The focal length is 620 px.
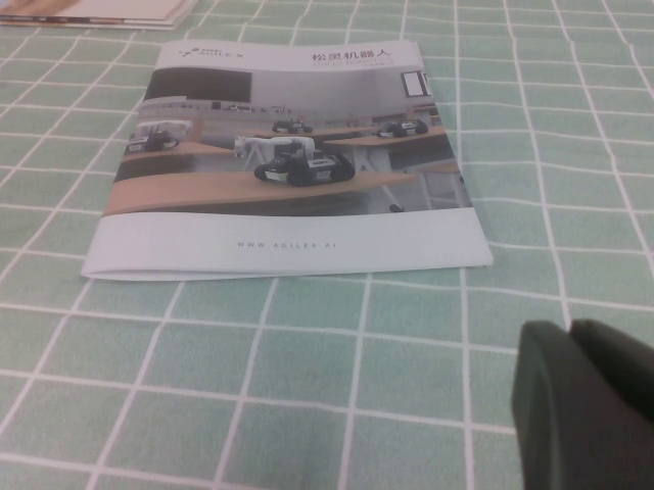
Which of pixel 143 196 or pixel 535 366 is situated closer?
pixel 535 366

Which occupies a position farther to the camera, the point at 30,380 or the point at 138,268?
the point at 138,268

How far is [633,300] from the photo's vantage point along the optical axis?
292 mm

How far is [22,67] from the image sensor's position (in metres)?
0.504

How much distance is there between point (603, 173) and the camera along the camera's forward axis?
37.0 centimetres

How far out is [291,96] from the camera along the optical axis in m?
0.447

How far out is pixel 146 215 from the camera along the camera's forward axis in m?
0.342

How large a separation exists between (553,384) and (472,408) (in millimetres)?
181

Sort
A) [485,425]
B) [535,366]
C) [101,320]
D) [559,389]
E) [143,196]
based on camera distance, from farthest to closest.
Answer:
[143,196]
[101,320]
[485,425]
[535,366]
[559,389]

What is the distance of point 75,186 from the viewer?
0.378m

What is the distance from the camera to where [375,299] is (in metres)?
0.298

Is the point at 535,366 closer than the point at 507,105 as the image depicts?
Yes

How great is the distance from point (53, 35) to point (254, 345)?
0.415m

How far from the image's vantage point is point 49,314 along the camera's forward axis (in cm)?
29.8

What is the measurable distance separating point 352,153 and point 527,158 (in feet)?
0.356

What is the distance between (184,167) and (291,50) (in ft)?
0.592

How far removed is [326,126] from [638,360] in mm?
345

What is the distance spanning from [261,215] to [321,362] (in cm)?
10.6

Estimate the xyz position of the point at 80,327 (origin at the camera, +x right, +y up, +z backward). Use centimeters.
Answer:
(-11.2, -3.5, -29.1)

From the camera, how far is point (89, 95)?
46.5cm

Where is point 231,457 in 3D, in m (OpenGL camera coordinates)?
(-0.034, -0.079, -0.239)

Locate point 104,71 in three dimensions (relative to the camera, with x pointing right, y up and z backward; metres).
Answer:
(-0.170, 0.143, -0.494)

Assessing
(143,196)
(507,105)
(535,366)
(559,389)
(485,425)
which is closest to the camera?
(559,389)
